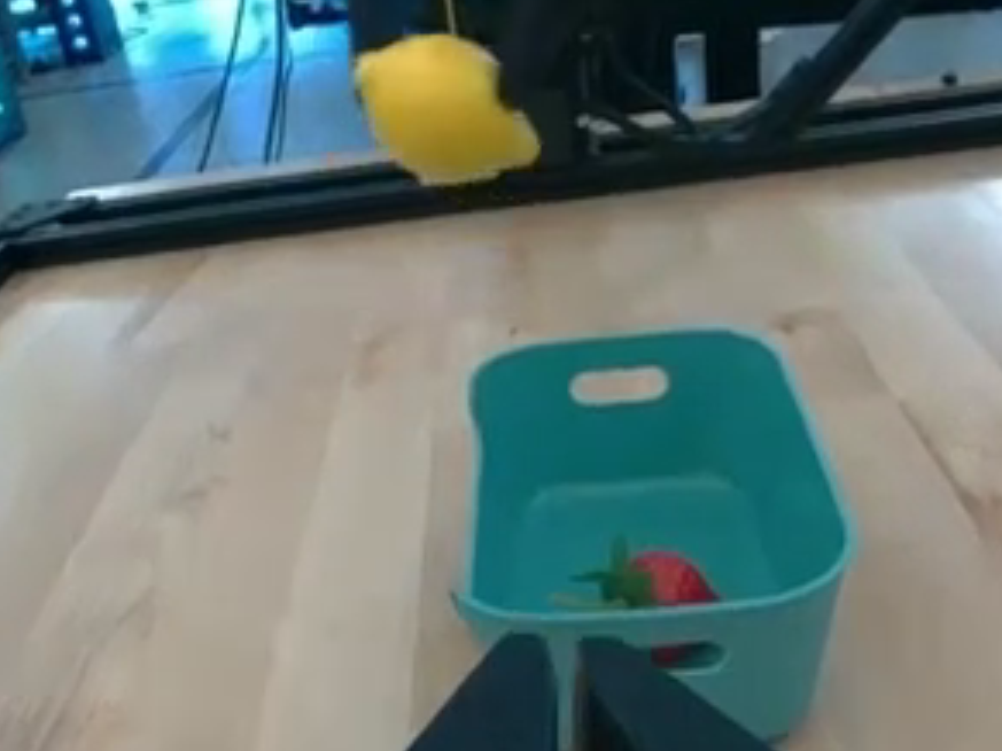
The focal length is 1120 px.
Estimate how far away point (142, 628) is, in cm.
39.0
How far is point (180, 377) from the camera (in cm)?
56.5
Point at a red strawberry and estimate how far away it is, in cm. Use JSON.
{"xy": [652, 580], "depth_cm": 32.3}
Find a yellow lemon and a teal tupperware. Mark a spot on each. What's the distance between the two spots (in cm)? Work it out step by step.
Yellow lemon: pixel (452, 132), depth: about 34.0 cm
Teal tupperware: pixel (683, 470), depth: about 41.4 cm
Offset across the image: about 13.2 cm
Depth offset = 41.4 - 34.0 = 7.4 cm
Straight-line distance = sqrt(offset across the image^2 + depth offset^2) = sqrt(13.2^2 + 7.4^2) = 15.1 cm
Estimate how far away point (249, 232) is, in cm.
74.1
